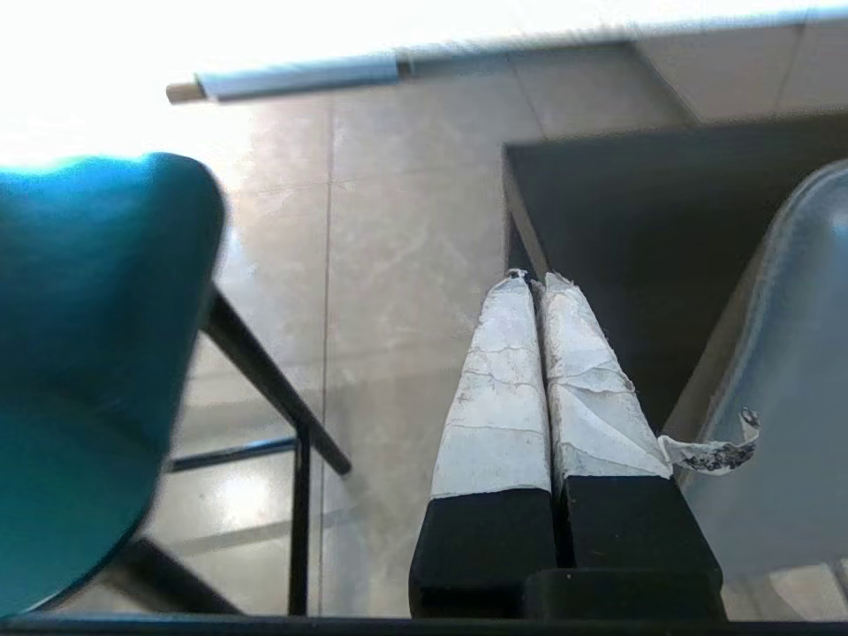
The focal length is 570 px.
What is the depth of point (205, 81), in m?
1.818
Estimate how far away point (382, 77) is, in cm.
188.6
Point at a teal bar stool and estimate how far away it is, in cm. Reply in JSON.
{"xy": [70, 299], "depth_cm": 35.9}
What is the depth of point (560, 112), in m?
1.769
